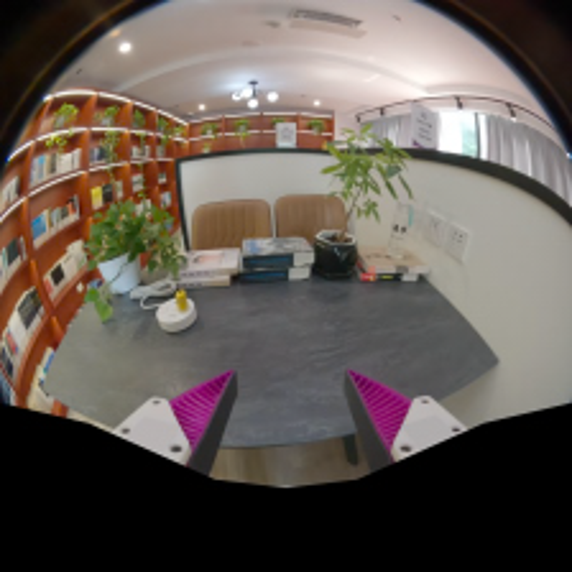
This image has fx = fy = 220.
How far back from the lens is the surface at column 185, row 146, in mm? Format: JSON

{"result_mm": 3744}

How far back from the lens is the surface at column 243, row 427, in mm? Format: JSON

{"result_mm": 286}

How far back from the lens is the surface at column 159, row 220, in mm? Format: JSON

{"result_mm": 592}

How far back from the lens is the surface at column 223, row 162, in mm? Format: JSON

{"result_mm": 1395}

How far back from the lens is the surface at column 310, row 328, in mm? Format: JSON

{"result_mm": 484}

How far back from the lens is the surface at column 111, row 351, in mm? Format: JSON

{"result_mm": 386}

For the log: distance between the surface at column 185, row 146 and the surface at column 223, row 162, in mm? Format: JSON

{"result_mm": 3584}

